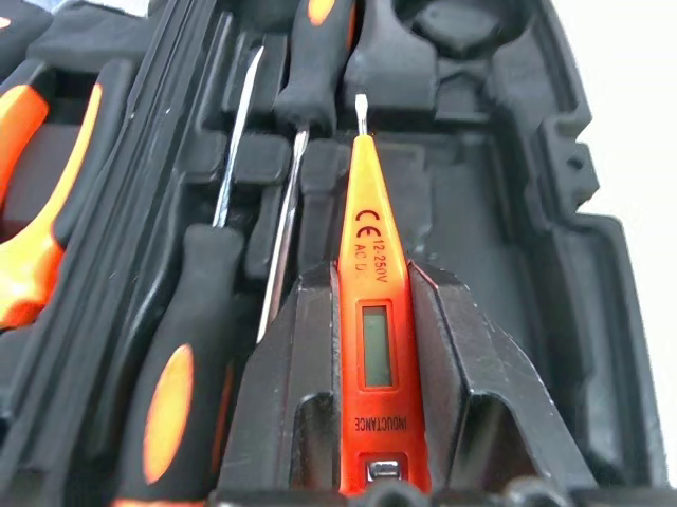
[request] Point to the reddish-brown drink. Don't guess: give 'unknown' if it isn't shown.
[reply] unknown
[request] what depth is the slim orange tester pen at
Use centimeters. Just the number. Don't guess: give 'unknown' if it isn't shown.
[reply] 8.5
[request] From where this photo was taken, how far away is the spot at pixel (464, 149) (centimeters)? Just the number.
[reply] 15.3
